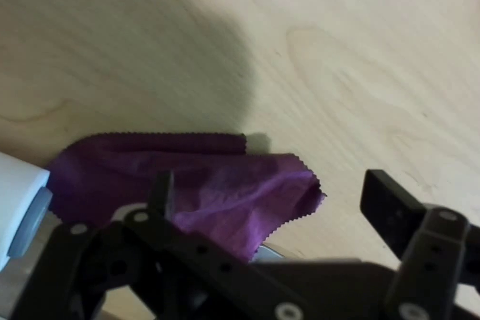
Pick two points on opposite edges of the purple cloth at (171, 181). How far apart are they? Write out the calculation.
True span ≈ 18.7 cm
Edge pixels: (56, 157), (312, 212)
Span in the image = √((312 − 56)² + (212 − 157)²) = 262 px
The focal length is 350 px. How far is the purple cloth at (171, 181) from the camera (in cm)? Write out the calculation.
Depth = focal length × true span / span in the image = 350 × 18.7 / 262 = 25.0 cm
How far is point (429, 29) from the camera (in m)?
0.21
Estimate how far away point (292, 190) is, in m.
0.26
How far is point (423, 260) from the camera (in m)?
0.09
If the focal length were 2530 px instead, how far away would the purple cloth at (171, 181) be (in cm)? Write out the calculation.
Depth = focal length × true span / span in the image = 2530 × 18.7 / 262 = 180.6 cm
